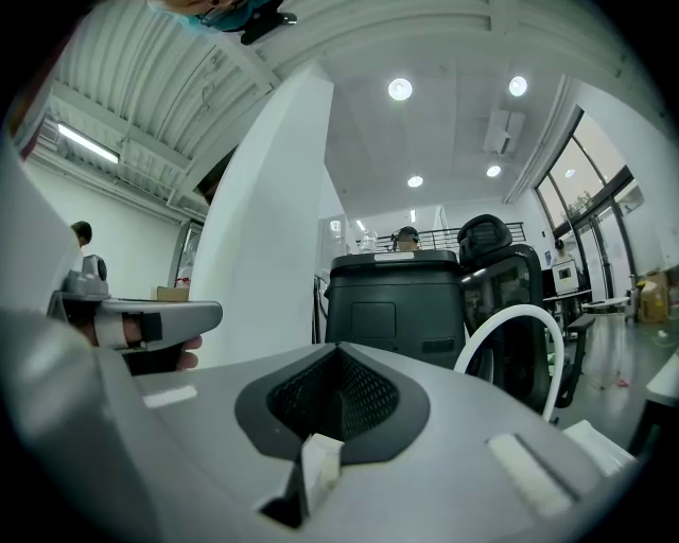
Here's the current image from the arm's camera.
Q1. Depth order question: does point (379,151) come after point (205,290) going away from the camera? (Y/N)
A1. Y

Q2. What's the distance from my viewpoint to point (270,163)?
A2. 31.8 centimetres

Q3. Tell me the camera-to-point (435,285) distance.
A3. 50.4 centimetres

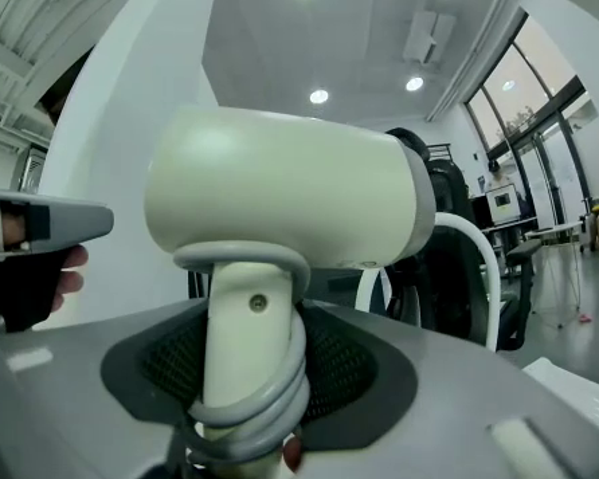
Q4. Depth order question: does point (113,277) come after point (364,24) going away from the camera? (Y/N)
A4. N

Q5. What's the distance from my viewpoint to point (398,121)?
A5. 540.7 centimetres

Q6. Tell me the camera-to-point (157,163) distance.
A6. 6.4 centimetres

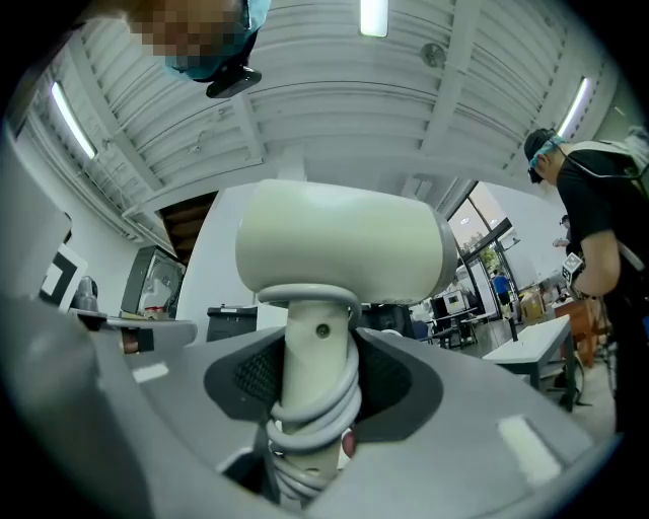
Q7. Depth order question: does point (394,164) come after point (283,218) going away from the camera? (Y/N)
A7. Y

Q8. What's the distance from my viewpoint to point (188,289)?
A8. 101.8 centimetres

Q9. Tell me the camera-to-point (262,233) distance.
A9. 7.6 centimetres

